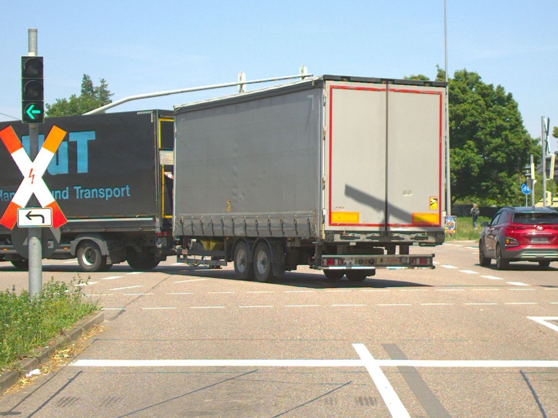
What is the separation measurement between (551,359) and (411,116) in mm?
12313

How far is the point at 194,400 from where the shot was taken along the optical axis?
1110 cm

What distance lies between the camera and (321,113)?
2612 cm

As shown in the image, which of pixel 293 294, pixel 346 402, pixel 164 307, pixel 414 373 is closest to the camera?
pixel 346 402

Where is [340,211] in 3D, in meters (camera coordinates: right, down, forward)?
(1.07, 0.06, 25.46)

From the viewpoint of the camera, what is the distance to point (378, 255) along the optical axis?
85.5 feet

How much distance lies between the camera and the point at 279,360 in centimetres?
1393

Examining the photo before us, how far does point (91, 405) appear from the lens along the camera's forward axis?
1092 centimetres

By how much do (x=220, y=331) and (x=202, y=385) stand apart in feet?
15.8

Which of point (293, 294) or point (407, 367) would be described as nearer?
point (407, 367)

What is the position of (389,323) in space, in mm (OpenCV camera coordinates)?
(1375, 1421, 18116)

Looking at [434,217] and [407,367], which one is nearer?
[407,367]

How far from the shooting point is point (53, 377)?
41.4 feet

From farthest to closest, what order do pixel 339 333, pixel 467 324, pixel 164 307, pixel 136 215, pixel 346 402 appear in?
pixel 136 215 > pixel 164 307 > pixel 467 324 > pixel 339 333 > pixel 346 402

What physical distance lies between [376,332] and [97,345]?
3.43 m

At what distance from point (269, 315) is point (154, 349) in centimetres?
444

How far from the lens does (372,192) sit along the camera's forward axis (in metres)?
25.8

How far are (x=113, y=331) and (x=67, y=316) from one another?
143 cm

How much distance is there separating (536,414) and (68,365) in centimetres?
481

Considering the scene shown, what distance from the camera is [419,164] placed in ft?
85.8

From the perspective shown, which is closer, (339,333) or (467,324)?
(339,333)

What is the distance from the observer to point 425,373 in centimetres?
1294

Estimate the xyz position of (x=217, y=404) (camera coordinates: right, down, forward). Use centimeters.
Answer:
(-47, 147, 1106)
